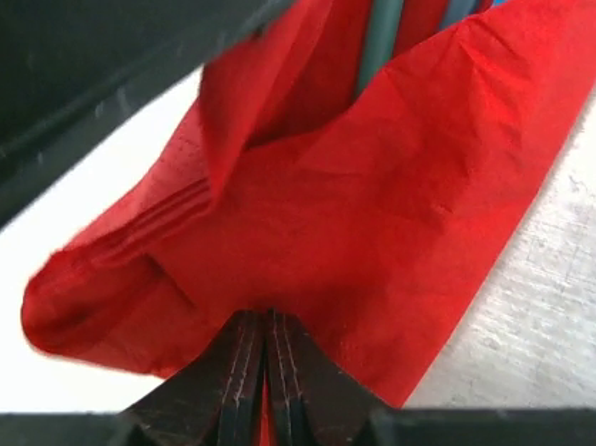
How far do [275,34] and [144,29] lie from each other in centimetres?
2.2

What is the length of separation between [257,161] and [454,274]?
5.6 cm

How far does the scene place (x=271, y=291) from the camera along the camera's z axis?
14.4 cm

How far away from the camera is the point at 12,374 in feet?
0.807

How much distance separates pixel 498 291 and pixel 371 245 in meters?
0.034

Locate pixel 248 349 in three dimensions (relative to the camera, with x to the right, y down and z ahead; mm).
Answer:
(-10, 26, 112)

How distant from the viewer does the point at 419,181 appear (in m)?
0.138

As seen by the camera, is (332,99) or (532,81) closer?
(532,81)

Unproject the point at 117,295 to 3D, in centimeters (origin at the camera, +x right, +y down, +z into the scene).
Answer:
(-4.5, 1.8, 13.8)

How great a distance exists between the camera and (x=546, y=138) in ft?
0.430

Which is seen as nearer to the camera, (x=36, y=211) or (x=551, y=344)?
(x=551, y=344)

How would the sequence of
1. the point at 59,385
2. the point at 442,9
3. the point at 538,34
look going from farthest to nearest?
the point at 59,385, the point at 442,9, the point at 538,34

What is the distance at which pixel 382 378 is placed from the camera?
0.143 m

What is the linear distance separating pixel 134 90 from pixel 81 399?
0.196 metres

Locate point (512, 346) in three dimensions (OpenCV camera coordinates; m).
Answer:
(0.053, 0.031, 0.142)

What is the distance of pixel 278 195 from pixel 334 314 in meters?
0.033

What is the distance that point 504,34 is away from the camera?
129 mm

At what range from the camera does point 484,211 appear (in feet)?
0.444

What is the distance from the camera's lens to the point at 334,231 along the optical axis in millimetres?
142

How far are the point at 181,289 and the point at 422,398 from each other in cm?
7.1

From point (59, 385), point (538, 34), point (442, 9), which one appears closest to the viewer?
point (538, 34)

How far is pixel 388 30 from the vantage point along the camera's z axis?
15.1 cm
